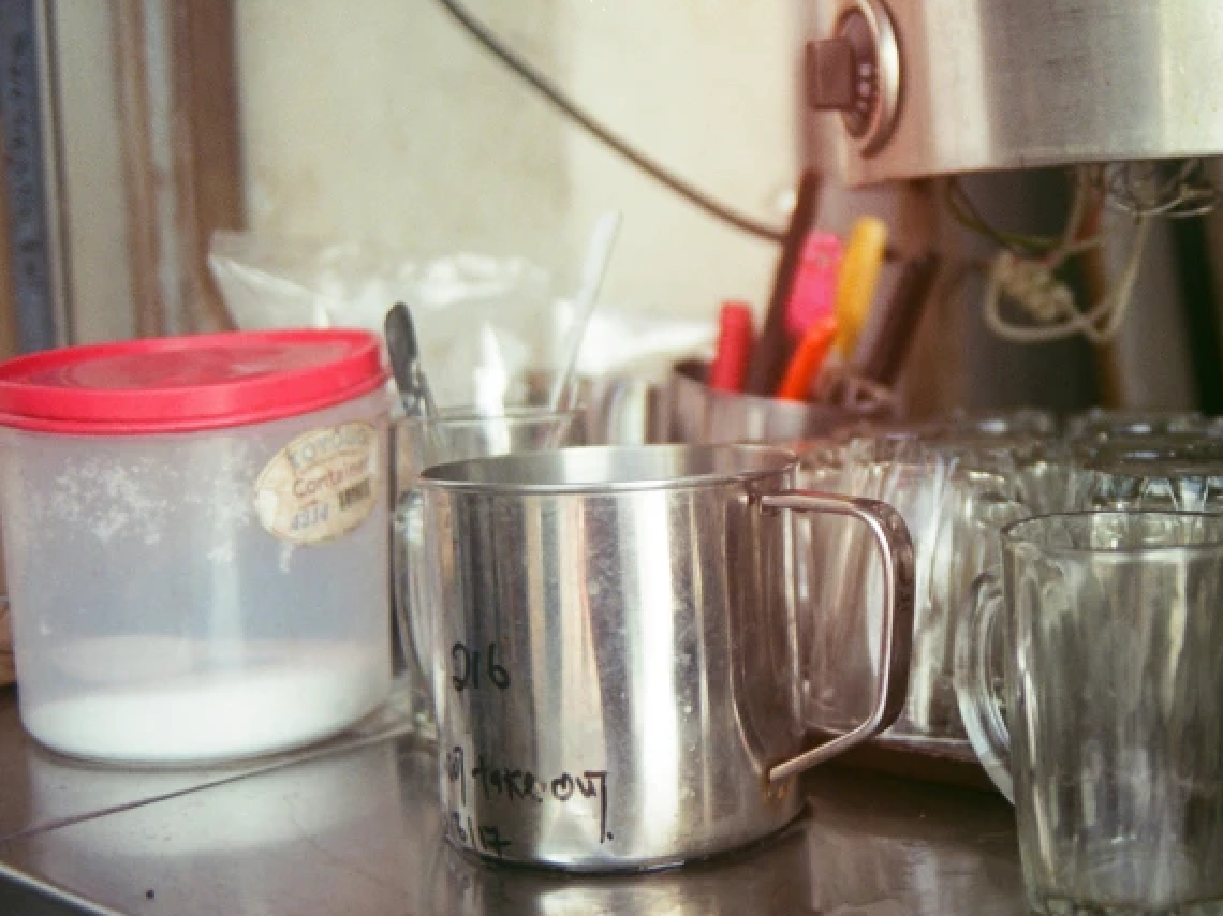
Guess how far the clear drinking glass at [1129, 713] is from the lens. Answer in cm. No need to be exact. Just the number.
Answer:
70
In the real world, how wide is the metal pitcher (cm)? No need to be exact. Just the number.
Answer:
13
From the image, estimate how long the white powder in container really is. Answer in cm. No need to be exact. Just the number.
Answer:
13
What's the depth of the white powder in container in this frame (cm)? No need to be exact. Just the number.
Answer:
92
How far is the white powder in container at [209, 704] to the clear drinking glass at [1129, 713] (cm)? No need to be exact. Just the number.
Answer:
37
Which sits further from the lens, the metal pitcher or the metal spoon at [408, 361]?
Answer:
metal spoon
